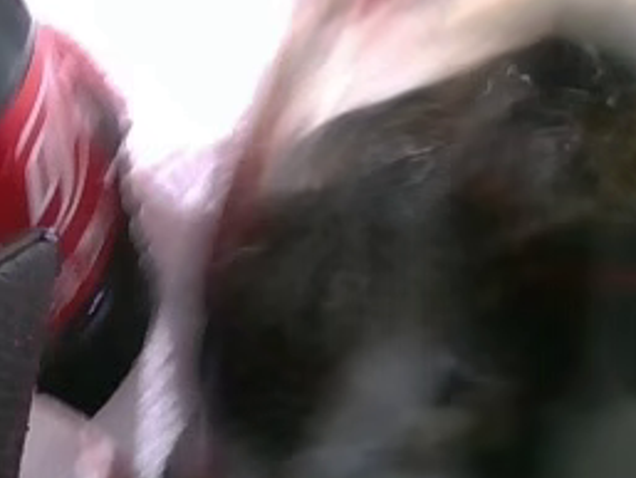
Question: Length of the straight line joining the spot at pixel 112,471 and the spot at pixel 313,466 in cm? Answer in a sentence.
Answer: Between the spot at pixel 112,471 and the spot at pixel 313,466, the distance is 3.5 centimetres.

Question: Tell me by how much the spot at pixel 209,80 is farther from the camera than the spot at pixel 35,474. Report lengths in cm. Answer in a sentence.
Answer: With the spot at pixel 35,474 set to zero depth, the spot at pixel 209,80 sits at 3.8 centimetres.

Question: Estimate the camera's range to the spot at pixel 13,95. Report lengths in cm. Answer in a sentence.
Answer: The depth at the spot at pixel 13,95 is 10.7 centimetres.

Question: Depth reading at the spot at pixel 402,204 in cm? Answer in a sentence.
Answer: From the lens, the spot at pixel 402,204 is about 7.5 centimetres away.

